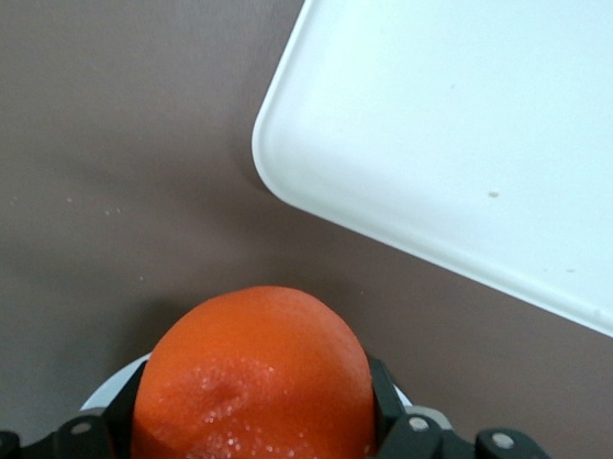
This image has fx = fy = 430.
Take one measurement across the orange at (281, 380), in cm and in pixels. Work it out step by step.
True size ~ 6.8 cm
Endpoints: (141, 380), (370, 380)
Size in pixels = 370 - 141 = 229 px
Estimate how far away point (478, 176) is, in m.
0.237
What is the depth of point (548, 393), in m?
0.282
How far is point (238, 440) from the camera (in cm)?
10.7
